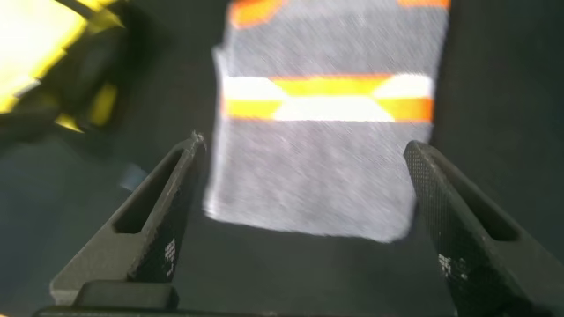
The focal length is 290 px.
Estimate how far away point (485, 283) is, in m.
0.08
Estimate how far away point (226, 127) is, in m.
0.26
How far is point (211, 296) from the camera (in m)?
0.29
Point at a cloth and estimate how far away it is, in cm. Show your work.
Pixel: (328, 62)
Edges: (221, 99), (430, 123)
Size in the image = √((430 − 221)² + (123 − 99)²) = 210 px
Real size ≈ 17.1 cm
Distance from the camera = focal length × real size / size in the image = 290 × 17.1 / 210 = 23.6 cm
